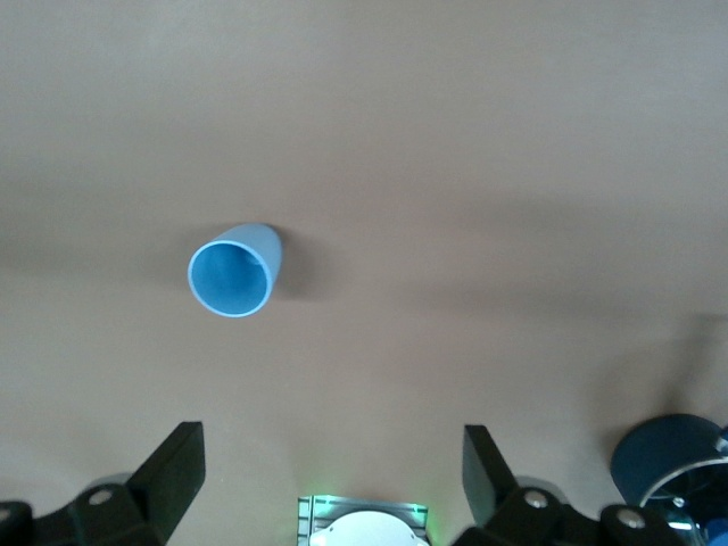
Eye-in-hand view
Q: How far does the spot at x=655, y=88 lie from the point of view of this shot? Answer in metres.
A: 0.432 m.
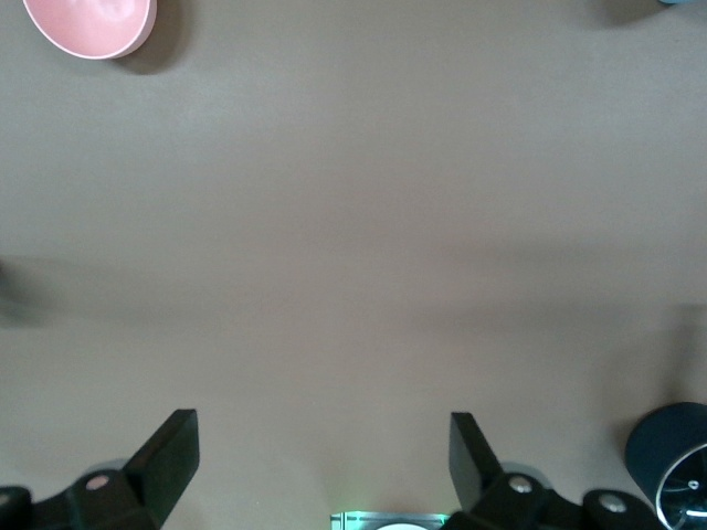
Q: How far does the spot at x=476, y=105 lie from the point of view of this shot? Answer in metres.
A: 0.504 m.
